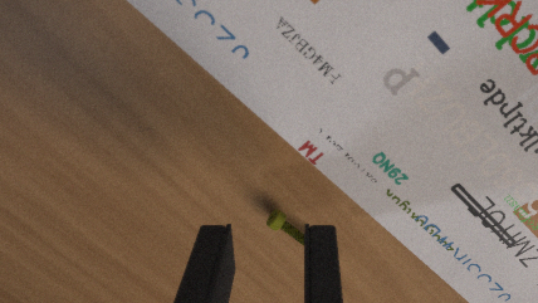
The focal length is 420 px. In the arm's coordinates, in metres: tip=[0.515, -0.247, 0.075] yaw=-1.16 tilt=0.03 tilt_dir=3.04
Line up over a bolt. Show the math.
Bolt: at (280, 221)
Where the gripper would land: (274, 203)
Offset right in the image ≈ 0.002 m
Offset up in the image ≈ -0.002 m
Image right, in the arm's axes = (cos(yaw), sin(yaw)) = (cos(-1.16), sin(-1.16)) = (0.399, -0.917)
Image up, in the arm's axes = (-sin(yaw), cos(yaw)) = (0.917, 0.399)
Move = offset right × image right + offset up × image up = 0.002 × (0.399, -0.917) + (-0.002) × (0.917, 0.399) = (-0.001, -0.003) m
New position = tip + move = (0.515, -0.247) + (-0.001, -0.003) = (0.514, -0.250) m
Distance to move = √((-0.001)² + (-0.003)²) = 0.003 m
Lined up already (within 0.02 m)? 0.003 < 0.02, so yes
